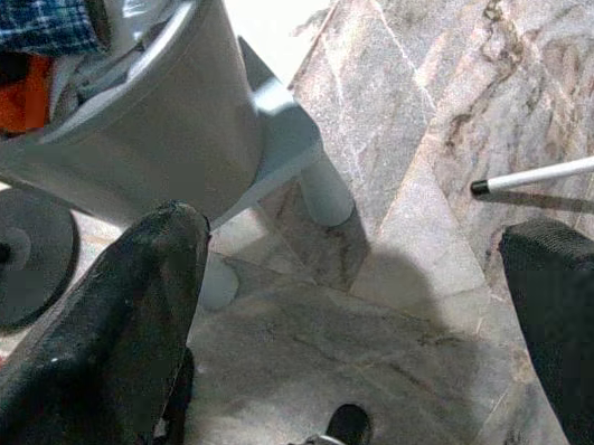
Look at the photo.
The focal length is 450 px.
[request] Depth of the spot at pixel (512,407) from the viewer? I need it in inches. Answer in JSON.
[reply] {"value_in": 28}
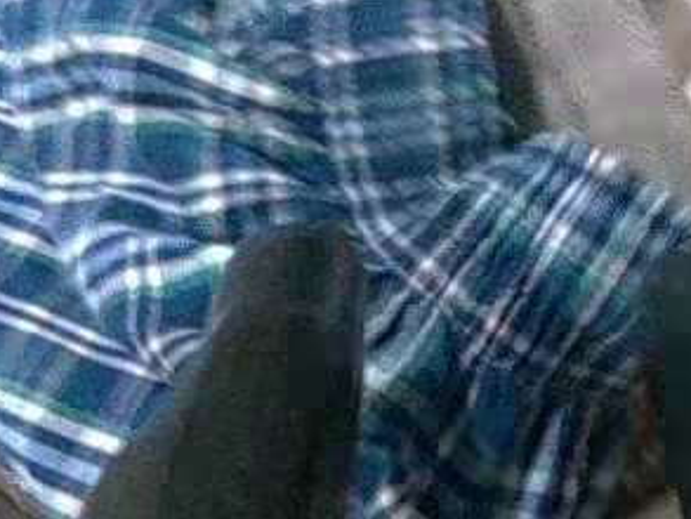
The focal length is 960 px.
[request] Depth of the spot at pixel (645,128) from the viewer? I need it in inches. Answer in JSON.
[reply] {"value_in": 7}
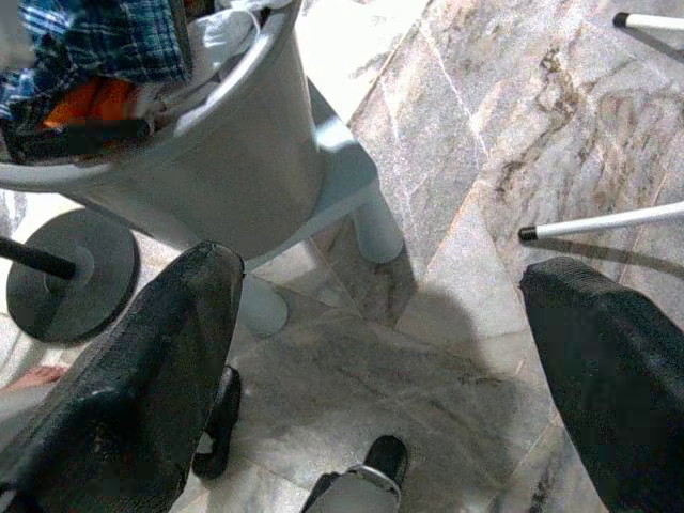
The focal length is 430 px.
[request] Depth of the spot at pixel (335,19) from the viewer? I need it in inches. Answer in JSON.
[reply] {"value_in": 42}
